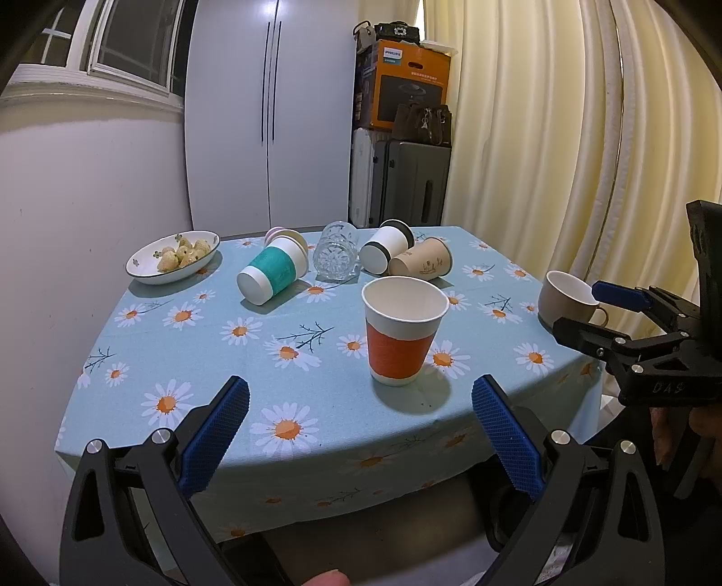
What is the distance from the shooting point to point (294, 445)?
20.7 cm

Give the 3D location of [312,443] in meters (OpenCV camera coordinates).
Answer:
(-0.042, 0.119, 0.211)

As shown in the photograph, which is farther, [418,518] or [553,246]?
[553,246]

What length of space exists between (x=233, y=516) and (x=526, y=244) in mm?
1240

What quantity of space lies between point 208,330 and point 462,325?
1.104ft

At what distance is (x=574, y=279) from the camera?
36.4 cm

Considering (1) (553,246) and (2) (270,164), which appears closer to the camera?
(1) (553,246)

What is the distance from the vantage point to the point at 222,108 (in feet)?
3.708

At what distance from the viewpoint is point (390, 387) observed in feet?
0.884

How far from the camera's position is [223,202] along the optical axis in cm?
143.9

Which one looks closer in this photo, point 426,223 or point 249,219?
point 426,223

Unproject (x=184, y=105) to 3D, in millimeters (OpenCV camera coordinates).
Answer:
(-997, -1099, 1025)

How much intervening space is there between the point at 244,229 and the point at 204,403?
5.155ft

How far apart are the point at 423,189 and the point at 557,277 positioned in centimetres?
102.1

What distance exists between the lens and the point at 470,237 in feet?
2.185

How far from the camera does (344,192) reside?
166.0 centimetres

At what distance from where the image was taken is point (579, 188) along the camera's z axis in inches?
25.96
